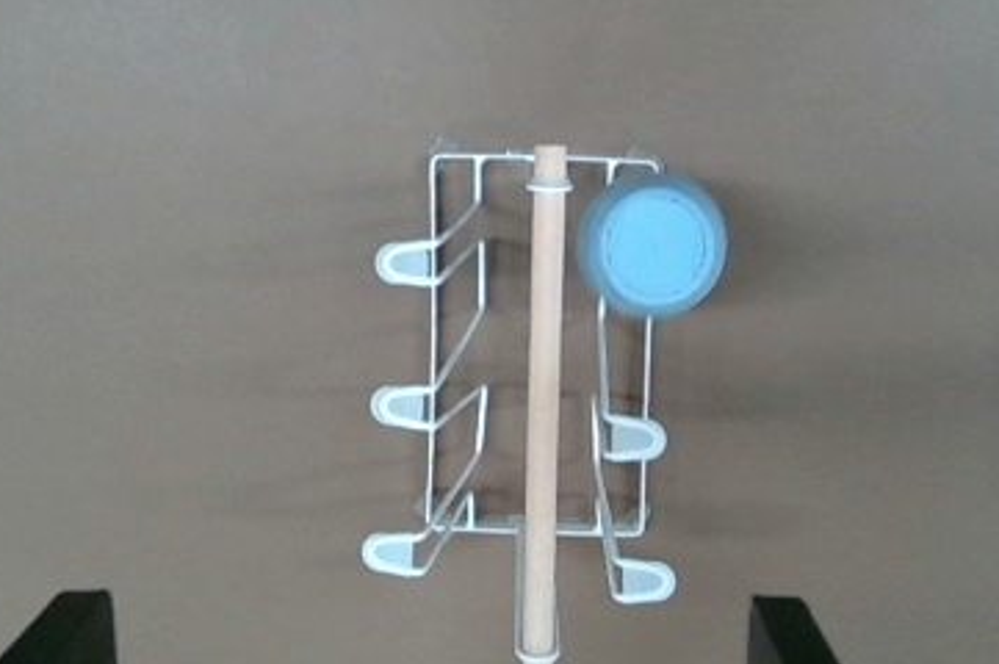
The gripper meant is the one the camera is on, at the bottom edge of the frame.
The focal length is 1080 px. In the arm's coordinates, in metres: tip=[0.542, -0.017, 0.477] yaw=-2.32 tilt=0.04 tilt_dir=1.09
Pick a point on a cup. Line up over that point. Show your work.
Cup: pixel (660, 250)
Where the gripper would land: (516, 279)
Offset right in the image ≈ 0.069 m
Offset up in the image ≈ 0.031 m
Image right, in the arm's axes = (cos(yaw), sin(yaw)) = (cos(-2.32), sin(-2.32)) = (-0.681, -0.732)
Image up, in the arm's axes = (-sin(yaw), cos(yaw)) = (0.732, -0.681)
Move = offset right × image right + offset up × image up = 0.069 × (-0.681, -0.732) + 0.031 × (0.732, -0.681) = (-0.024, -0.072) m
New position = tip + move = (0.542, -0.017) + (-0.024, -0.072) = (0.518, -0.089) m
Length of the move = √((-0.024)² + (-0.072)²) = 0.076 m
Lined up already (within 0.02 m)? 0.076 ≥ 0.02, so no
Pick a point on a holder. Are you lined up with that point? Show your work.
Holder: pixel (405, 408)
Where the gripper would land: (516, 279)
Offset right in the image ≈ -0.047 m
Offset up in the image ≈ -0.041 m
Image right, in the arm's axes = (cos(yaw), sin(yaw)) = (cos(-2.32), sin(-2.32)) = (-0.681, -0.732)
Image up, in the arm's axes = (-sin(yaw), cos(yaw)) = (0.732, -0.681)
Move = offset right × image right + offset up × image up = -0.047 × (-0.681, -0.732) + (-0.041) × (0.732, -0.681) = (0.002, 0.062) m
New position = tip + move = (0.542, -0.017) + (0.002, 0.062) = (0.544, 0.045) m
Length of the move = √(0.002² + 0.062²) = 0.062 m
Lined up (within 0.02 m)? 0.062 ≥ 0.02, so no
